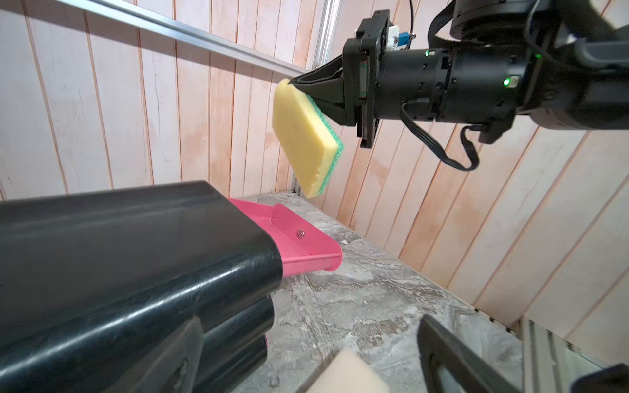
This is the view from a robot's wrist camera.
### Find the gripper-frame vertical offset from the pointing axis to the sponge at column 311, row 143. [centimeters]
That's 3.6 centimetres up, gripper frame.

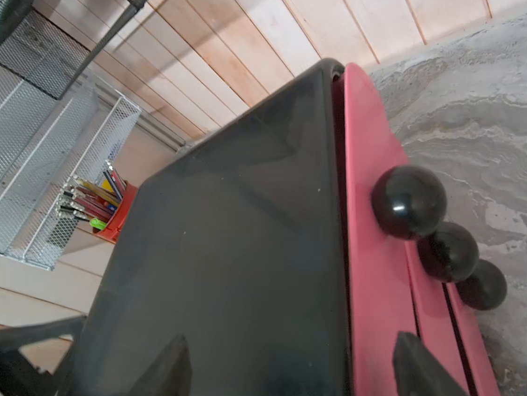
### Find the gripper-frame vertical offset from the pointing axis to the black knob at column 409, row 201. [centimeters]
That's 1.8 centimetres up, gripper frame.

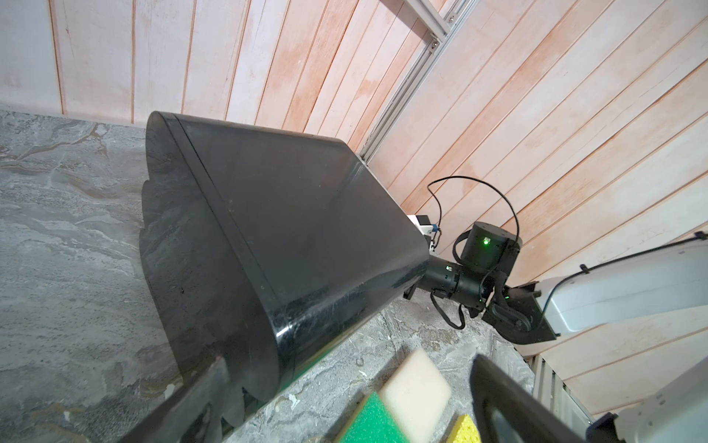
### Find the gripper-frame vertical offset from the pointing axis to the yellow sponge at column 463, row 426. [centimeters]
That's 30.0 centimetres down, gripper frame.

